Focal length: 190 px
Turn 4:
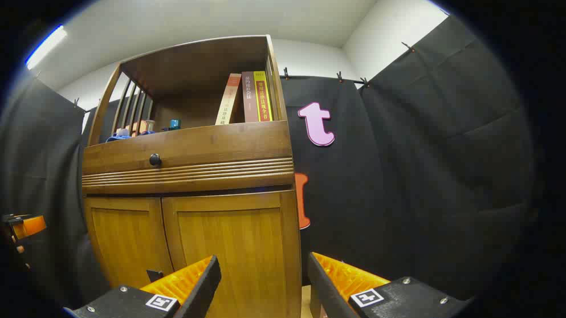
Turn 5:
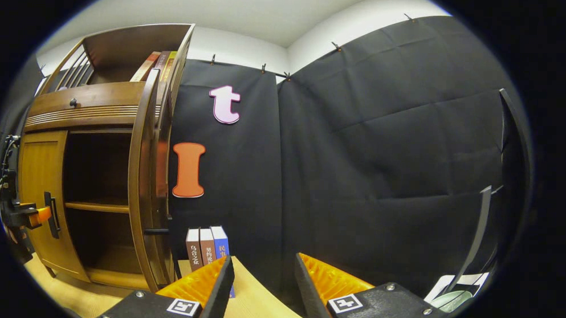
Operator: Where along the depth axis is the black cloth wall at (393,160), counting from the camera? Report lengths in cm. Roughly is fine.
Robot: Approx. 63 centimeters
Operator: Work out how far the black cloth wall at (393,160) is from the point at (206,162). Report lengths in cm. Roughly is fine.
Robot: Approx. 91 centimeters
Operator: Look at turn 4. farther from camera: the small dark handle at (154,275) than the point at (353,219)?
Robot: No
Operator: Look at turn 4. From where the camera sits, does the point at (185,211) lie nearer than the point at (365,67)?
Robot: Yes
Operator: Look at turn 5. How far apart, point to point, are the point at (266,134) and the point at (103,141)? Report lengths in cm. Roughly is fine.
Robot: Approx. 91 centimeters
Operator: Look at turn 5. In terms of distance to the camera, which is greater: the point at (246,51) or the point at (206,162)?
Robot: The point at (246,51)
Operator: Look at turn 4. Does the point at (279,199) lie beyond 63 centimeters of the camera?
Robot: No
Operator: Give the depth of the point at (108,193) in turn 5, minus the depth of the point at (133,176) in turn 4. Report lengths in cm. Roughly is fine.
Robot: 19 centimeters
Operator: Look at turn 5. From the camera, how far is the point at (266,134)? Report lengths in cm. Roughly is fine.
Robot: Approx. 115 centimeters
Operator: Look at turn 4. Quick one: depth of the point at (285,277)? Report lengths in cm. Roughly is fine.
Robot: Approx. 32 centimeters
